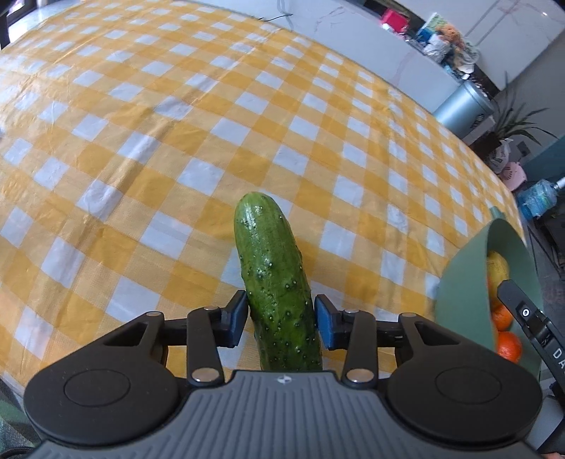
Question: Estimate the true distance between the bowl at pixel [466, 282] and the green bumpy cucumber at pixel [274, 272]. (Unit: centimetres) Leave out the unit.
Answer: 16.7

Question: Could you estimate how much farther the bowl at pixel [466, 282] is from the camera than the green bumpy cucumber at pixel [274, 272]? (Unit: centimetres) Leave out the unit.
Answer: 4.4

Question: Where along the depth axis is pixel [467, 250], counting from the camera? (Unit: centimetres) Leave out the unit.
Answer: 20.5

Question: Checking: how far is pixel [310, 255] from my camera right now? (Unit: centimetres) Leave out the unit.
Answer: 20.9

Question: how far away is pixel [226, 274] from pixel [450, 91]
(Unit: centimetres) Leave out the unit.
Answer: 179.9

Question: Are the camera and pixel [450, 91] separated by more than 200 centimetres?
Answer: nope

Question: Say which is more distant from the camera: pixel [367, 120] or pixel [226, 274].
Answer: pixel [367, 120]

